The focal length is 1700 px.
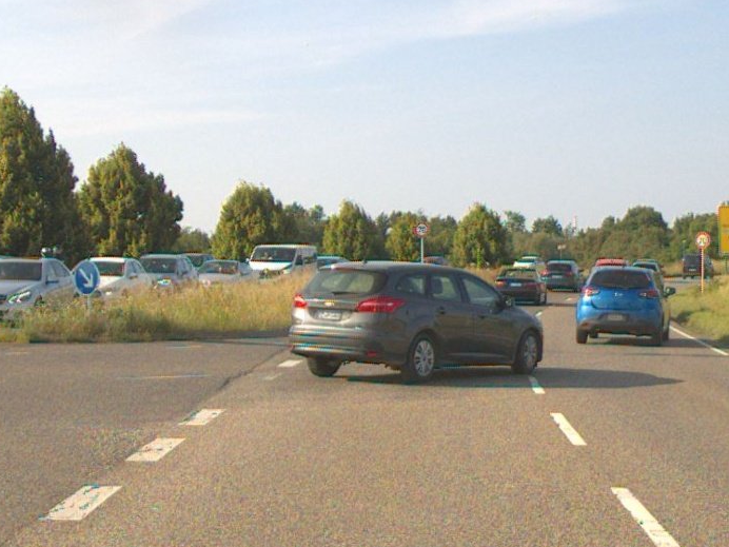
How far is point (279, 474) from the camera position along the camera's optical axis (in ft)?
40.4

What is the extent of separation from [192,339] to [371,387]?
34.7ft

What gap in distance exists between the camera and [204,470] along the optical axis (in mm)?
12611

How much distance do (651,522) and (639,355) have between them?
62.5 feet

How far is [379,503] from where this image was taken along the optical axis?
10885mm

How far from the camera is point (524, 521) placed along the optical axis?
33.8 ft

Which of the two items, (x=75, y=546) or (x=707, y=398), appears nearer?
(x=75, y=546)

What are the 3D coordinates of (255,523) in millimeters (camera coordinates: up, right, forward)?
(-1415, -647, 10145)

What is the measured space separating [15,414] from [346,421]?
3289 millimetres

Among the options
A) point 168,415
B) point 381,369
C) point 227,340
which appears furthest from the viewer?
point 227,340

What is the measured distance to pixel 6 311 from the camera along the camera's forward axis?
118 ft

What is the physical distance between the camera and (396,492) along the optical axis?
11.5m

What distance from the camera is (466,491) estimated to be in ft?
38.0

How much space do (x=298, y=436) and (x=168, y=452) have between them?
169 cm

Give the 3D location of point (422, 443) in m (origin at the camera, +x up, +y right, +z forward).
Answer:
(-1.38, 0.50, 14.53)

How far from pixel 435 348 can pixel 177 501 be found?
11.3 meters

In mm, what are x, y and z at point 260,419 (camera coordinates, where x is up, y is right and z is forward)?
(-1351, -1009, 16548)

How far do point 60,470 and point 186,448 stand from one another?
5.63ft

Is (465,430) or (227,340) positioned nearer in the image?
(465,430)

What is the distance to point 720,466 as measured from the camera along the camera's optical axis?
13.4 meters

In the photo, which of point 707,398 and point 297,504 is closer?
point 297,504

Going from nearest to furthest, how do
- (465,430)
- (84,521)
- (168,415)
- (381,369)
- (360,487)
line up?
(84,521) → (360,487) → (465,430) → (168,415) → (381,369)

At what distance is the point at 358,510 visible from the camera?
10674 millimetres
